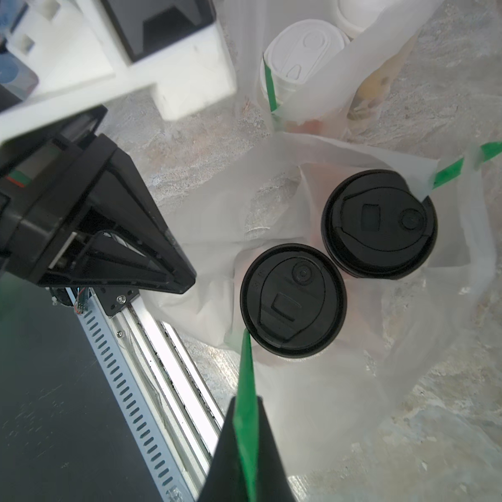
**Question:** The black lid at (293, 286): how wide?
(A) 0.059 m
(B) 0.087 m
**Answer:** B

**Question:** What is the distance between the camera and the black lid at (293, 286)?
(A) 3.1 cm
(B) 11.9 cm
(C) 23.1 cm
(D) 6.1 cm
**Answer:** C

